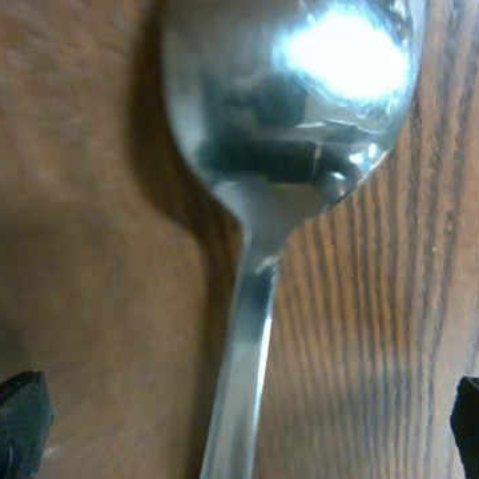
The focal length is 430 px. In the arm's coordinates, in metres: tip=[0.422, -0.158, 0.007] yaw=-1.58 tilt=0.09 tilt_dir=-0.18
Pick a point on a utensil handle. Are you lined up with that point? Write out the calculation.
Utensil handle: pixel (232, 438)
Spot straight below the gripper: (246, 374)
Error right in the image: about -0.004 m
Error up in the image: about -0.018 m
Image right, in the arm's axes = (cos(yaw), sin(yaw)) = (cos(-1.58), sin(-1.58)) = (-0.009, -1.000)
Image up, in the arm's axes = (-sin(yaw), cos(yaw)) = (1.000, -0.009)
Move = error right * image right + error up * image up = -0.004 * (-0.009, -1.000) + (-0.018) * (1.000, -0.009) = (-0.018, 0.004) m
Goal = tip + move = (0.422, -0.158) + (-0.018, 0.004) = (0.404, -0.154) m
Distance to move = sqrt((-0.018)^2 + 0.004^2) = 0.018 m
Lined up (within 0.02 m)? 0.018 < 0.02, so yes
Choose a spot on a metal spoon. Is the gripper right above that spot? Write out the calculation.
Metal spoon: pixel (292, 71)
Spot straight below the gripper: (246, 374)
Error right in the image: about 0.007 m
Error up in the image: about 0.067 m
Image right, in the arm's axes = (cos(yaw), sin(yaw)) = (cos(-1.58), sin(-1.58)) = (-0.009, -1.000)
Image up, in the arm's axes = (-sin(yaw), cos(yaw)) = (1.000, -0.009)
Move = error right * image right + error up * image up = 0.007 * (-0.009, -1.000) + 0.067 * (1.000, -0.009) = (0.067, -0.008) m
Goal = tip + move = (0.422, -0.158) + (0.067, -0.008) = (0.489, -0.166) m
Distance to move = sqrt(0.067^2 + (-0.008)^2) = 0.067 m
Lined up (within 0.02 m)? 0.067 >= 0.02, so no
